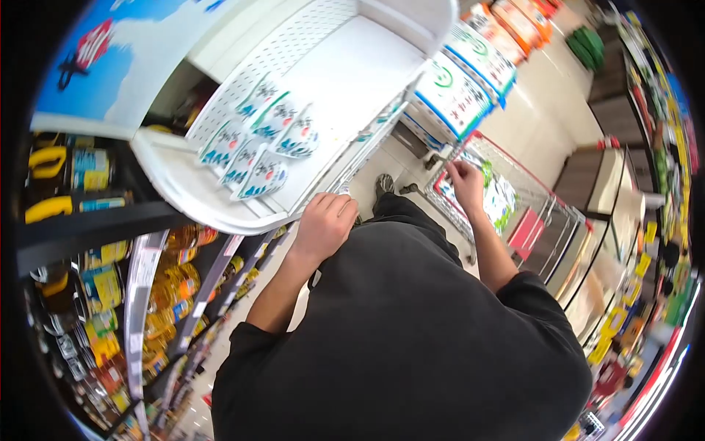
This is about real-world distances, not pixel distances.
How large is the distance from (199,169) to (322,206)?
295 mm

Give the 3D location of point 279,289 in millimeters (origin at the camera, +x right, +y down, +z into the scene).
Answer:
(-147, 117, 379)

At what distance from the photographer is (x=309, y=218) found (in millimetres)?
386

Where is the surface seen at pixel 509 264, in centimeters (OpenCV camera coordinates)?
(31.6, 8.4, 40.1)

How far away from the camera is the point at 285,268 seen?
0.392 m

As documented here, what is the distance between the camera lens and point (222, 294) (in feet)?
3.348

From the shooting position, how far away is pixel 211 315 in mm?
1044

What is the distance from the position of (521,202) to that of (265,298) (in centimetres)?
136.1

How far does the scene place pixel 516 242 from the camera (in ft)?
2.920

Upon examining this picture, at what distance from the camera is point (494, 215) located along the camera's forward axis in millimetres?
983

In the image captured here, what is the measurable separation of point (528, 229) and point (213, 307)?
171.0 cm

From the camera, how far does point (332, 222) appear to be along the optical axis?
1.232 ft

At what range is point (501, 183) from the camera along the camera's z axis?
1013 millimetres

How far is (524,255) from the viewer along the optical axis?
2.974 feet

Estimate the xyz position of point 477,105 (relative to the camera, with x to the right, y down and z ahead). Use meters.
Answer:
(0.605, -0.617, 0.935)

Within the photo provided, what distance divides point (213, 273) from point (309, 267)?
459 mm
